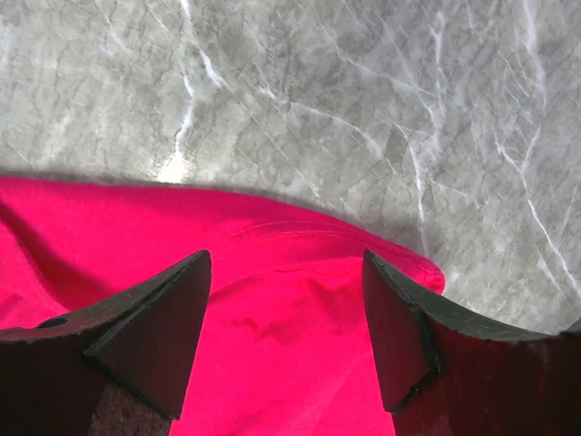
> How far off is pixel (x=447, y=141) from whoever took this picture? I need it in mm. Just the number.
224
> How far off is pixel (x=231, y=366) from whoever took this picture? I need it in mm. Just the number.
258
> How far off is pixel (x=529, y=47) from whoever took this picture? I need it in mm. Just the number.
210
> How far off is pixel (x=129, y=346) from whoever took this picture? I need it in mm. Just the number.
80
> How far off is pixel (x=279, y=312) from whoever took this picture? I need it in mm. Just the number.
246
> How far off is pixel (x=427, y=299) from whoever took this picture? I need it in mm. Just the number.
94
